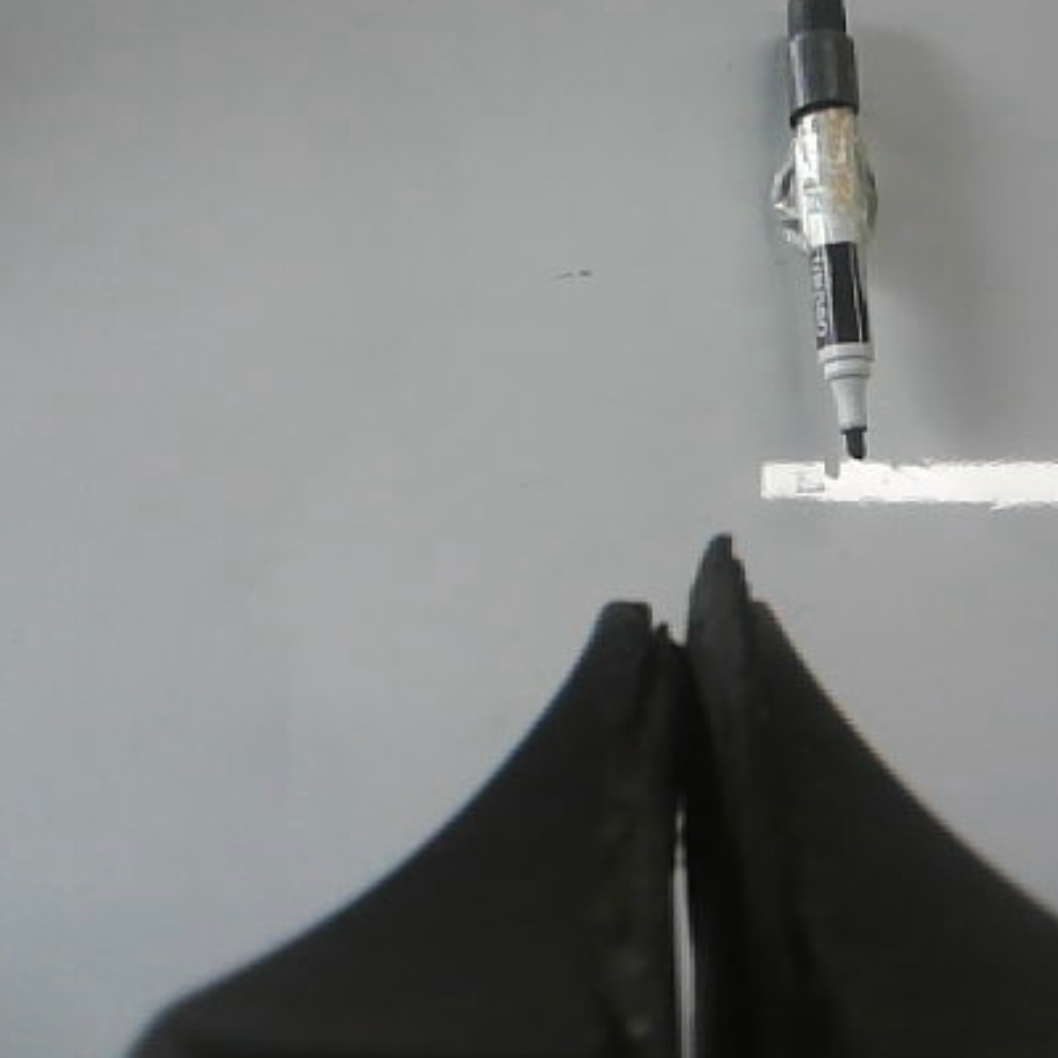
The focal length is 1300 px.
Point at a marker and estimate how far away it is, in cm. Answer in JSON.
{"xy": [823, 192], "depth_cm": 35.2}
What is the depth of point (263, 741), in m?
0.351
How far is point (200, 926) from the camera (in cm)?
34.4
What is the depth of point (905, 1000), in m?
0.061
